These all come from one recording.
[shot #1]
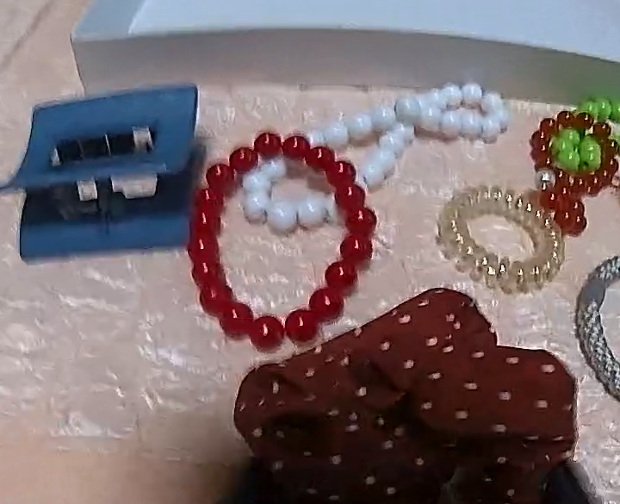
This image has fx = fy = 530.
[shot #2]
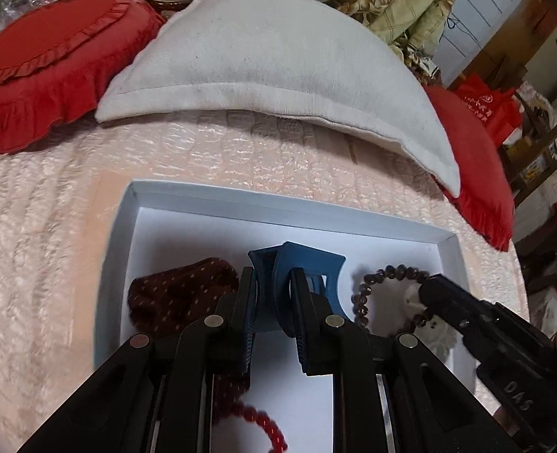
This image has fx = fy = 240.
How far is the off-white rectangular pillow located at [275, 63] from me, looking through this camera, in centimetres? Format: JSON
{"result_cm": 17.0}
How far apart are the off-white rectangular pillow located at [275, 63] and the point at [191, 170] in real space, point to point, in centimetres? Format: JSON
{"result_cm": 11.4}
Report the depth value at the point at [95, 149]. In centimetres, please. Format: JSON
{"result_cm": 15.5}
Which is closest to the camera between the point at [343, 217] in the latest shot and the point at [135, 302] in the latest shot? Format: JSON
{"result": "point at [135, 302] in the latest shot"}
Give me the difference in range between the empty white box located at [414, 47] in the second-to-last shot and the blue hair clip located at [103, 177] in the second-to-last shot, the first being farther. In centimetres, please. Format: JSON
{"result_cm": 4.3}
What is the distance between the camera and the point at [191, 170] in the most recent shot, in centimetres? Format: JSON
{"result_cm": 18.4}
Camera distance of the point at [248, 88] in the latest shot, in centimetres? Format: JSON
{"result_cm": 17.5}
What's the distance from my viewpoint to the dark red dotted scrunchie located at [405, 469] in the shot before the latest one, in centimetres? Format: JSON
{"result_cm": 9.4}
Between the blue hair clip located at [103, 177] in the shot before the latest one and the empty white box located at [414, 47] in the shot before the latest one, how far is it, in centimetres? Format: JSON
{"result_cm": 12.5}
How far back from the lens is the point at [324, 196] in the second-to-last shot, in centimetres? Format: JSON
{"result_cm": 17.5}
